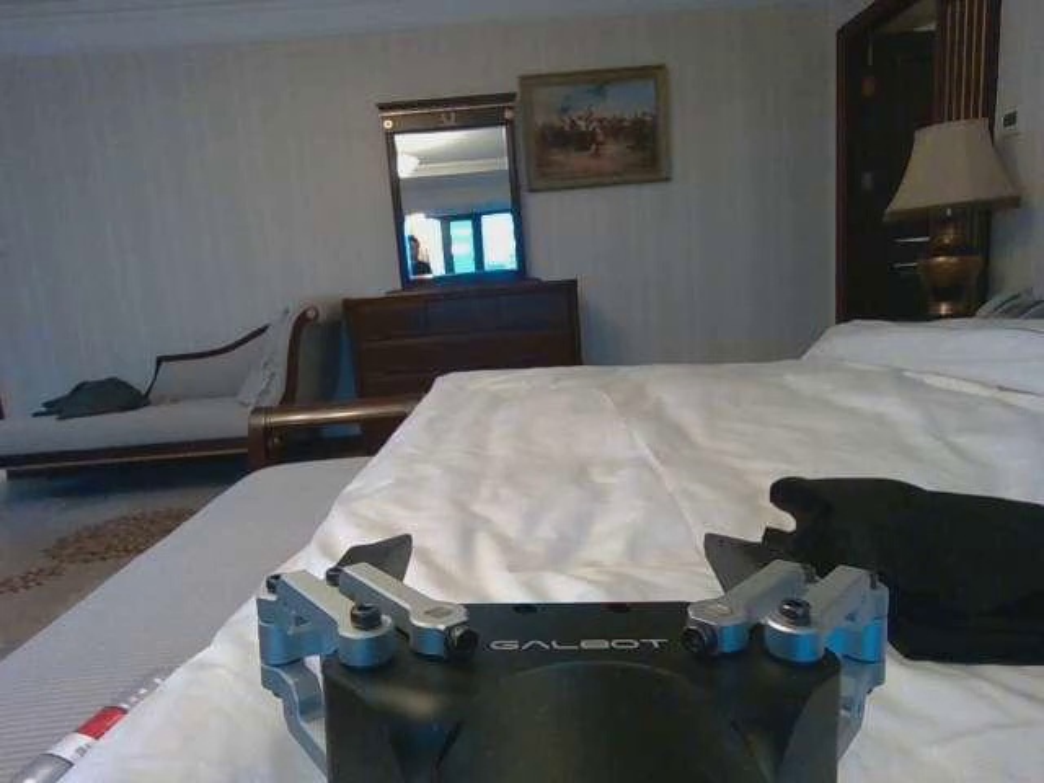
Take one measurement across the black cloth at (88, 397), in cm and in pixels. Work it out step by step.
Physical size ≈ 48.9 cm
Edge pixels: (43, 404), (138, 391)
Size in the image = √((138 - 43)² + (404 - 391)²) = 96 px
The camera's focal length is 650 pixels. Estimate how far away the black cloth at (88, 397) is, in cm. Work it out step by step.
Distance = focal length × physical size / size in the image = 650 × 48.9 / 96 = 331.1 cm
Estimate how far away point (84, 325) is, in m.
3.60
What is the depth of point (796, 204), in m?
3.67
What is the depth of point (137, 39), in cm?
338.3
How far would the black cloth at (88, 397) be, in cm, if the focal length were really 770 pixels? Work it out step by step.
Distance = focal length × physical size / size in the image = 770 × 48.9 / 96 = 392.2 cm
